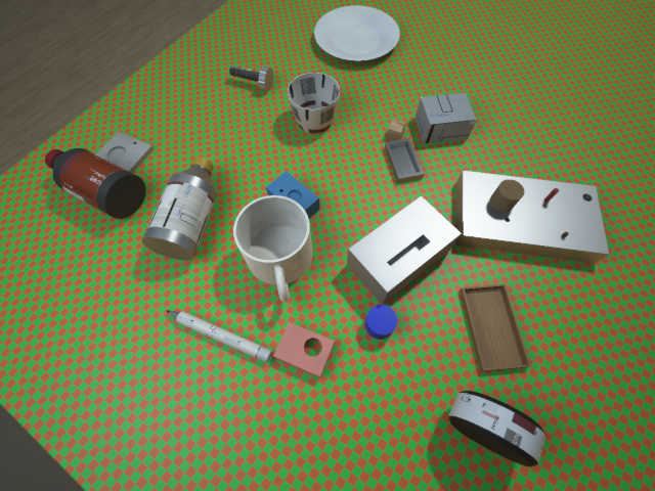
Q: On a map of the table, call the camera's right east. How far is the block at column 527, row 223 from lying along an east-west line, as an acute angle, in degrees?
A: roughly 9°
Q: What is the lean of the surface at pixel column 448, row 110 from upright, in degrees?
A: roughly 90°
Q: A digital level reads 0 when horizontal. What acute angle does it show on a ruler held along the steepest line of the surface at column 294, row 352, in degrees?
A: roughly 0°
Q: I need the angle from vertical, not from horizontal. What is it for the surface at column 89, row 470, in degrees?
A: roughly 90°
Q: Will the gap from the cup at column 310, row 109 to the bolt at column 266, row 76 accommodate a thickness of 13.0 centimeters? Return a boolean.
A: false
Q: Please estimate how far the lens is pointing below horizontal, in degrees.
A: roughly 64°
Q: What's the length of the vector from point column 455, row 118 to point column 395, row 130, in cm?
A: roughly 9.1 centimeters
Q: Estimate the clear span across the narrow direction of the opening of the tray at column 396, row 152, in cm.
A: roughly 3.0 centimeters
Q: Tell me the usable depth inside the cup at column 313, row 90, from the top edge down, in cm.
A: roughly 5.6 centimeters
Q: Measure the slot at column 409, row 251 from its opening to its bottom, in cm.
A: roughly 1.9 centimeters
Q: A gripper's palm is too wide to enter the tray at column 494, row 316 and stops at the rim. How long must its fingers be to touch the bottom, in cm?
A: roughly 0.8 centimeters
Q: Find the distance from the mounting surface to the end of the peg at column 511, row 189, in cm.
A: roughly 3.0 centimeters
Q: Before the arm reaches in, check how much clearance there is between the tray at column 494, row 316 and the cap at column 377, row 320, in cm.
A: roughly 9.3 centimeters
